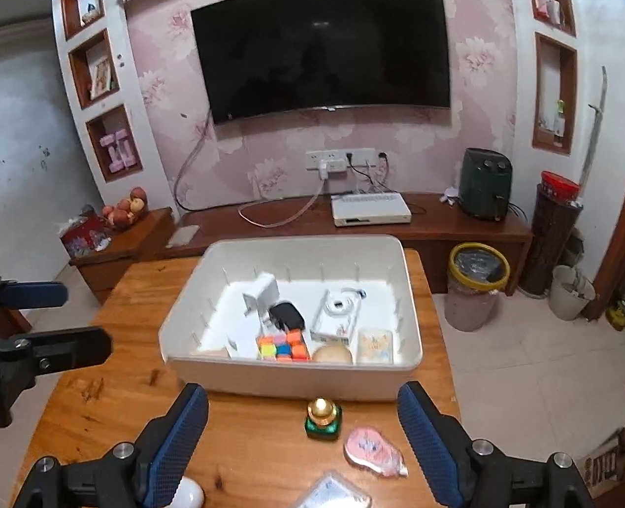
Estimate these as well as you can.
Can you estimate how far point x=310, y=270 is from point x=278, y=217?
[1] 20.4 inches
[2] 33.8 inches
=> 2
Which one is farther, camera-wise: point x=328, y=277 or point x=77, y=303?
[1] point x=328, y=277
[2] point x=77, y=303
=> 2
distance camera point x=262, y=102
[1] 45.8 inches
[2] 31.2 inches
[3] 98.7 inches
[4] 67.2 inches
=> 1
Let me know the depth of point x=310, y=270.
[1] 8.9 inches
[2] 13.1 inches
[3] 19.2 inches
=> 3
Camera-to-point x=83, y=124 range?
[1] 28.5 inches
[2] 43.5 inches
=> 2
